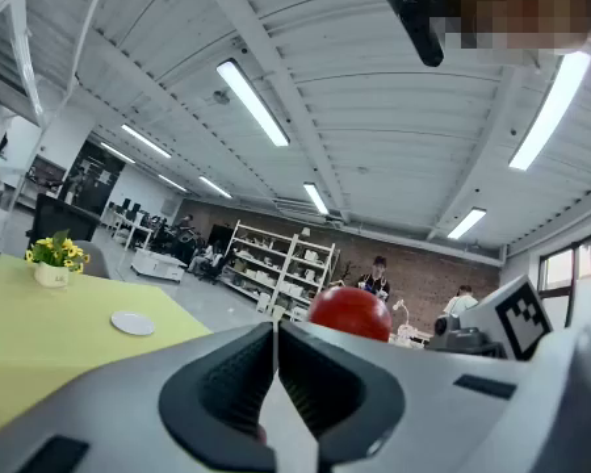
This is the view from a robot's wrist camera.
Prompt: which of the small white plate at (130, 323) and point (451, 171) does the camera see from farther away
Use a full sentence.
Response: Measured from the camera, the farther of the small white plate at (130, 323) and point (451, 171) is point (451, 171).

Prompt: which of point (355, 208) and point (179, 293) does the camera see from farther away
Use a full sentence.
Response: Measured from the camera, the farther of point (355, 208) and point (179, 293) is point (355, 208).

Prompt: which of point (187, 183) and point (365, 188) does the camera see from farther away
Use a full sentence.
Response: Measured from the camera, the farther of point (187, 183) and point (365, 188) is point (187, 183).

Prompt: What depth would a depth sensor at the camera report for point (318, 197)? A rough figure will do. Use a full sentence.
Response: The estimated depth of point (318, 197) from the camera is 369 cm.

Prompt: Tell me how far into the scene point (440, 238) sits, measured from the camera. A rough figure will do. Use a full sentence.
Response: The camera sees point (440, 238) at a depth of 414 cm.

